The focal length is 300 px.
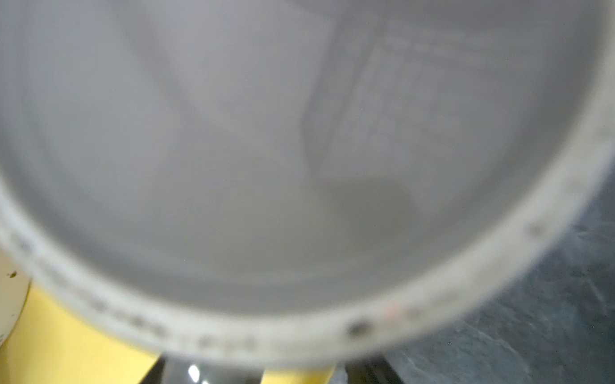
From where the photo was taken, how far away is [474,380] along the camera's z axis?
0.135 metres

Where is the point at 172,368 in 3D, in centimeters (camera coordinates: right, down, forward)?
(-3.3, 4.1, 7.2)

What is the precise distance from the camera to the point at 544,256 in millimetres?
145

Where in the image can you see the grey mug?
(269,100)

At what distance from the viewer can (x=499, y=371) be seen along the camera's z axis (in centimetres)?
13.6

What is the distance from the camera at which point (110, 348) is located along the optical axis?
12.6 centimetres

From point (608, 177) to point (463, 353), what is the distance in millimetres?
98

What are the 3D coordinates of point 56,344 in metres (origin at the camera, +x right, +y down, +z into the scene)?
(-0.115, 0.066, 0.126)

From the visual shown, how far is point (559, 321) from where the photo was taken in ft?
0.460

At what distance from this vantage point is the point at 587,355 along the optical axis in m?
0.139

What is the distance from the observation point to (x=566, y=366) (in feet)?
0.453

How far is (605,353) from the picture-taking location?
13.9cm
